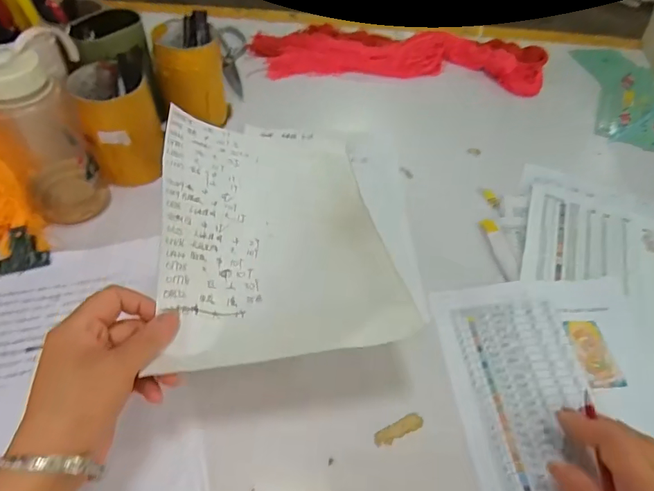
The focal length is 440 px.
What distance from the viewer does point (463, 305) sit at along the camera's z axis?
462 mm

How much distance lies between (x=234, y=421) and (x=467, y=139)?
1.602 ft

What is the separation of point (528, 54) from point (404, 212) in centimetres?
43.9

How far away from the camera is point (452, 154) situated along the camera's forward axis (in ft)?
2.029

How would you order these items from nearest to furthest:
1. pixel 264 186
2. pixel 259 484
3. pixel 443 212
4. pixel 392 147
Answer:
pixel 259 484 → pixel 264 186 → pixel 443 212 → pixel 392 147

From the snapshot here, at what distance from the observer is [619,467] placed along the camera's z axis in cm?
30.9

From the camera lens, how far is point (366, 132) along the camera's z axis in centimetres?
64.8

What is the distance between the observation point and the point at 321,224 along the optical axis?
449mm

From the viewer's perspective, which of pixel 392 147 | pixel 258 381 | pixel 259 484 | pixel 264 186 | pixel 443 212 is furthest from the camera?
pixel 392 147

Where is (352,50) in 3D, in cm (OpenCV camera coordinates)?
(4.4, -32.7, 74.4)

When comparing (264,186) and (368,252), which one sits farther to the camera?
(264,186)

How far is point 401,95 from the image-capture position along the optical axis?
0.703 m

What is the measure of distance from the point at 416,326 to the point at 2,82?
413 mm

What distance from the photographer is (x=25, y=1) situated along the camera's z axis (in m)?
0.429

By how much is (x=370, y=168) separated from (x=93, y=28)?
0.368m

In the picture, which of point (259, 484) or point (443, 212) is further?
point (443, 212)

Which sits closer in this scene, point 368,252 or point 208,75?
point 368,252

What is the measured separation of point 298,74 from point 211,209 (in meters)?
0.388

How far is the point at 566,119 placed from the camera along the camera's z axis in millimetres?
676

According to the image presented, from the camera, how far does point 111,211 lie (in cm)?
52.4

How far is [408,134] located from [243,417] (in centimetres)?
45.2

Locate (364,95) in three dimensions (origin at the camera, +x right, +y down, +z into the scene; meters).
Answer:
(0.059, -0.237, 0.700)

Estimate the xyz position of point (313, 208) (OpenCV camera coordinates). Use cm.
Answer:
(-1.4, -3.9, 46.3)
